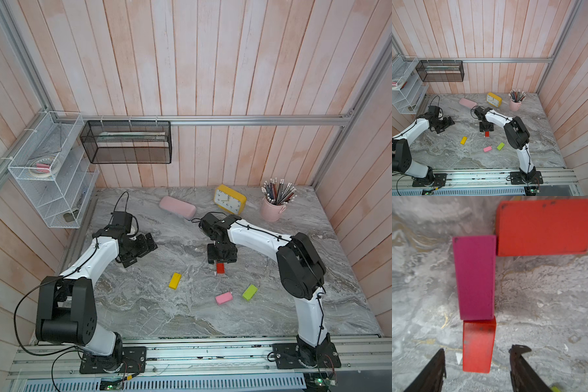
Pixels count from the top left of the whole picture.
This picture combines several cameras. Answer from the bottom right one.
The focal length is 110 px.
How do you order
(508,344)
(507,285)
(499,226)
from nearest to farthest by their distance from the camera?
(499,226)
(507,285)
(508,344)

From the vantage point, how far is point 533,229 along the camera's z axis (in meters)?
0.071

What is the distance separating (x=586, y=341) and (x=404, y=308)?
0.642 feet

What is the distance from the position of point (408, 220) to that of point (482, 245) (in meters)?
0.056

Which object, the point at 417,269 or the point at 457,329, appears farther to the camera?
the point at 457,329

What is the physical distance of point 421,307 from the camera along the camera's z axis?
0.316 feet

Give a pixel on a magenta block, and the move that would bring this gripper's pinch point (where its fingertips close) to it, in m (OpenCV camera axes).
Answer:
[475, 277], offset (-0.001, -0.061, -0.018)

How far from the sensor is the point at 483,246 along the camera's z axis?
0.070m

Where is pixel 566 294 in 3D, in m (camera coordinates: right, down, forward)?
(0.070, 0.001, 0.110)

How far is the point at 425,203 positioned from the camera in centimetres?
6.9

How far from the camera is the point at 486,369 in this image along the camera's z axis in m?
0.115

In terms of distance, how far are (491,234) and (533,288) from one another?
57mm

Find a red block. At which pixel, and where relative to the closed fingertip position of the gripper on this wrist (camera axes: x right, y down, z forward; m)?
[547, 227], offset (0.045, -0.088, -0.024)

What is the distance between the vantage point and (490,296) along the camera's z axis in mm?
84

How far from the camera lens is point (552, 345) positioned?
5.26 inches

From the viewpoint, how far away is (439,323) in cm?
10.5

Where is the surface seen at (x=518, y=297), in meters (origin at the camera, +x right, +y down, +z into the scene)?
(0.026, 0.003, 0.105)

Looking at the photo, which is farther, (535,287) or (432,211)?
(535,287)

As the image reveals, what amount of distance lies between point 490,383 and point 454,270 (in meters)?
0.146
